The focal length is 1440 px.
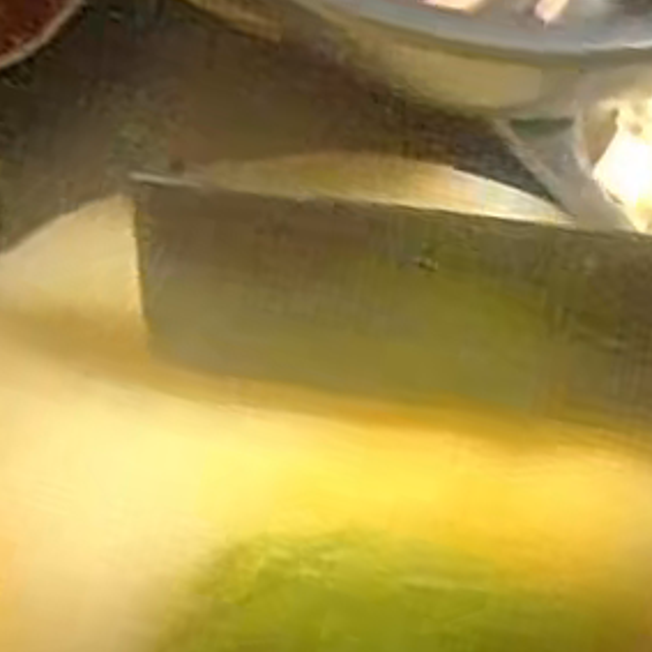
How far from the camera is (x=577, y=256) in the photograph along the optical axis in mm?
471

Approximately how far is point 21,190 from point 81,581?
199 millimetres

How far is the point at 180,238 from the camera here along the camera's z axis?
489 mm

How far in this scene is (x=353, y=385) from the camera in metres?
0.52

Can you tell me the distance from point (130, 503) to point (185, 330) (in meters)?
0.08

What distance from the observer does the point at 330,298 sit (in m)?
0.50

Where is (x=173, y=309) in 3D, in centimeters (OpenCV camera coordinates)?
(-5.3, -0.5, 50.6)

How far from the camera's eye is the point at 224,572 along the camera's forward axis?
528mm

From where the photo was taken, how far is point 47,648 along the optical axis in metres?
0.53

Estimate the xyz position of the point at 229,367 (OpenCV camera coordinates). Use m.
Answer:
(-0.035, 0.015, 0.524)

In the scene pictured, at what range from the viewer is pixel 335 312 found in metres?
0.50

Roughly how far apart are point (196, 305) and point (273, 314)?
0.03 metres

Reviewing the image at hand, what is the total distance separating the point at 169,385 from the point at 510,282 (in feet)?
0.50

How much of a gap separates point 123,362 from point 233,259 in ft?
0.31

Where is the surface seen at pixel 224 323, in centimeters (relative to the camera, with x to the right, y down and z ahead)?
(-3.5, -0.1, 50.8)

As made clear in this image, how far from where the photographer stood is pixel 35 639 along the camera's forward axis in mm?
534

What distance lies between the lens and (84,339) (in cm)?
56.5

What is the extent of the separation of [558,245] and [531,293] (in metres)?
0.02
